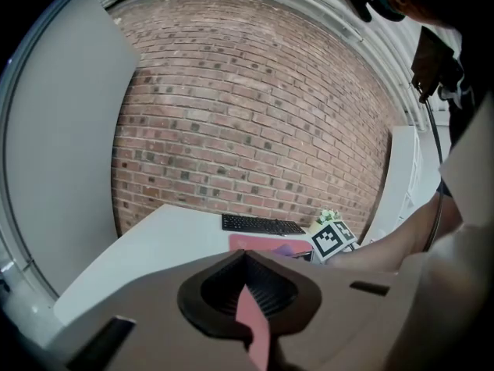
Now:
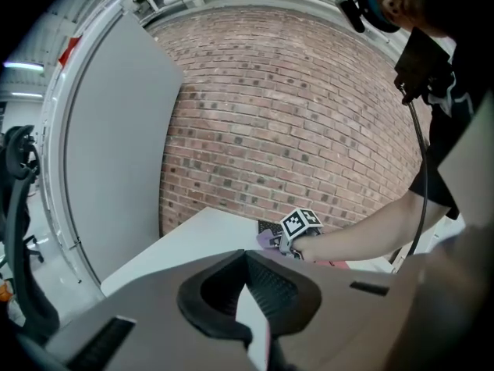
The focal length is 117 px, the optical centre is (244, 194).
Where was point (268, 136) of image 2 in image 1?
[228, 122]
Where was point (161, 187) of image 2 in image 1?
[113, 186]
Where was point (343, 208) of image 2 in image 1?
[309, 195]
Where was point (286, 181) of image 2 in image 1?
[248, 170]
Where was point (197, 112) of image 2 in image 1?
[150, 98]
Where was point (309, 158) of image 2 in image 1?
[272, 145]
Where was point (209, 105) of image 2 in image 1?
[164, 90]
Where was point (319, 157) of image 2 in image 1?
[282, 144]
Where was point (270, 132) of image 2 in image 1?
[230, 118]
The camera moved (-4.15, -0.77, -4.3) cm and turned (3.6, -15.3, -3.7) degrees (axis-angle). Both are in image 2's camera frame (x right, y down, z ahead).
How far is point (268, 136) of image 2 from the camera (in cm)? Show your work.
Same point in image 1: (228, 122)
Lens distortion: too large to triangulate
Depth: about 56.4 cm
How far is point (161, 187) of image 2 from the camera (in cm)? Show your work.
Same point in image 1: (113, 186)
Lens distortion: too large to triangulate
Depth: about 69.9 cm
